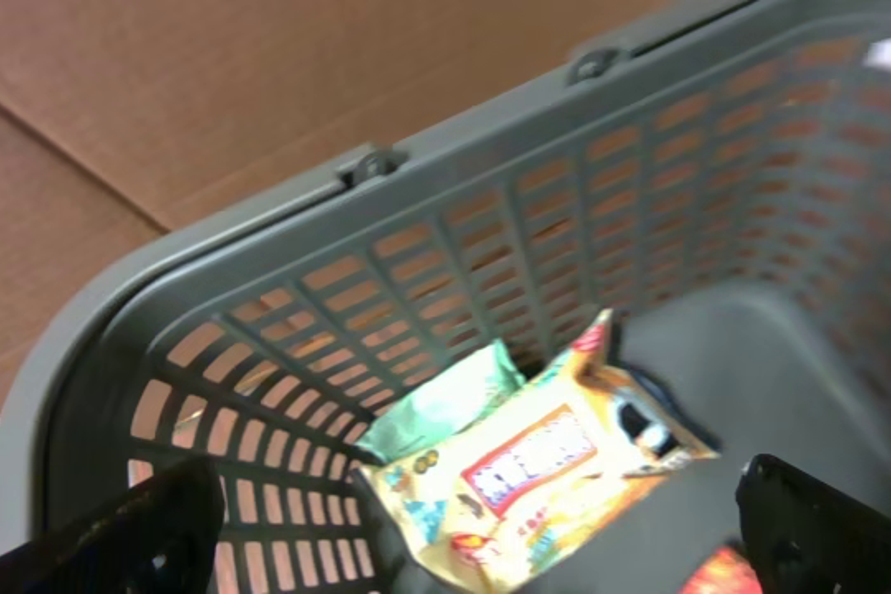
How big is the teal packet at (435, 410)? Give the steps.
Real size ≈ 11.9 cm
Opposite edges: (369, 451), (514, 363)
Apparent size = √((514 - 369)² + (451 - 363)²) = 170 px
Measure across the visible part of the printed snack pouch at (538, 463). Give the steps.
Real size ≈ 18.8 cm
Opposite edges: (409, 547), (646, 394)
Apparent size = √((646 - 409)² + (547 - 394)²) = 282 px
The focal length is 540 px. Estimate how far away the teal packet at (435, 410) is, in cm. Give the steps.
Distance = focal length · real size / apparent size = 540 · 11.9 / 170 = 37.8 cm
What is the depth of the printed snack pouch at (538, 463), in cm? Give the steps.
Distance = focal length · real size / apparent size = 540 · 18.8 / 282 = 36.0 cm
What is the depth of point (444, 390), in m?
0.362
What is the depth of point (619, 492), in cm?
34.8
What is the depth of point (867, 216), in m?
0.295
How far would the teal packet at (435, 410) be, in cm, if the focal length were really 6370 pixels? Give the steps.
Distance = focal length · real size / apparent size = 6370 · 11.9 / 170 = 445.9 cm
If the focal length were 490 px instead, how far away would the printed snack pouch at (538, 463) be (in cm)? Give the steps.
Distance = focal length · real size / apparent size = 490 · 18.8 / 282 = 32.7 cm
